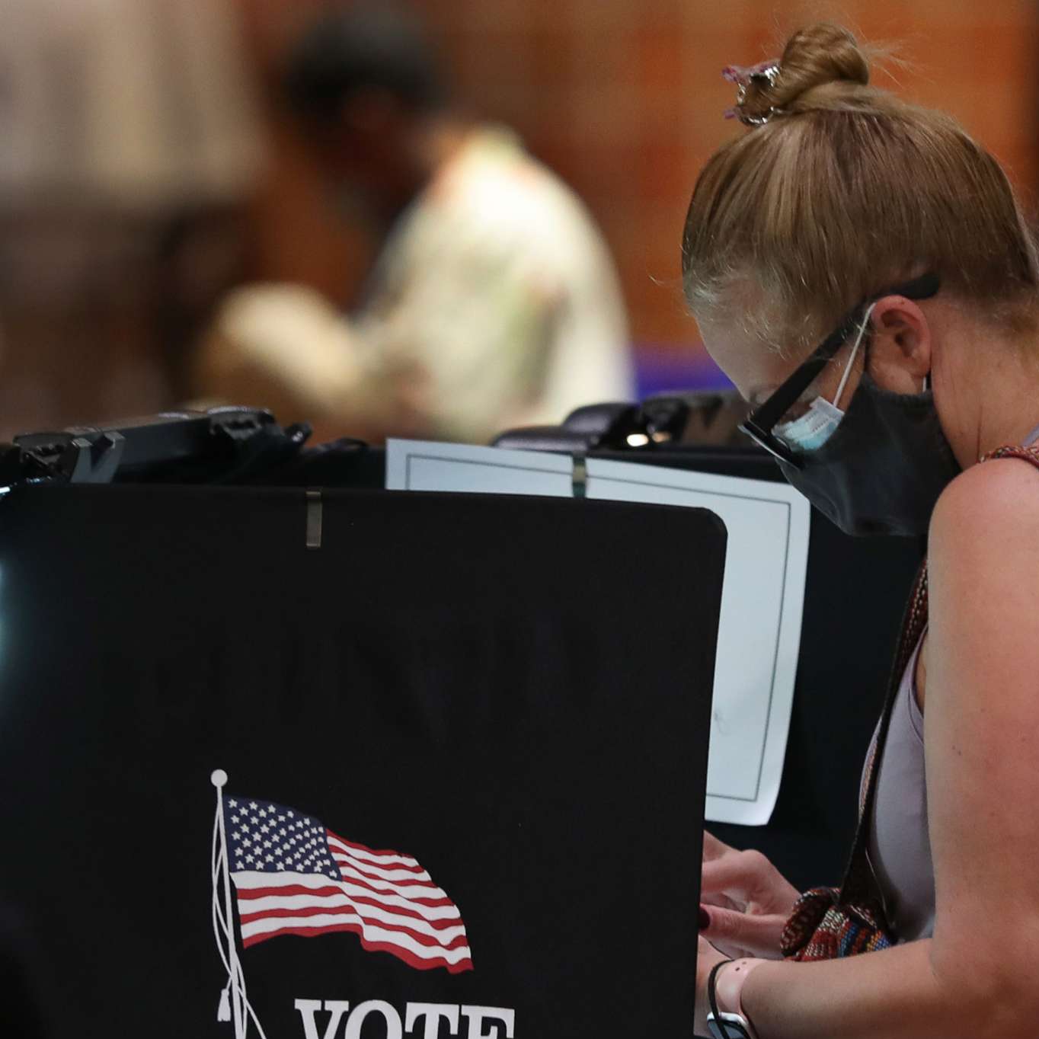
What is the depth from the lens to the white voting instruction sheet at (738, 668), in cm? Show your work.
Opposite edges: (386, 487), (785, 487)
Actual span across the view: about 22.8 cm
Apparent span = 785 - 386 = 399 px
Focal length: about 14990 px
Depth = focal length * actual span / apparent span = 14990 * 22.8 / 399 = 856.6 cm
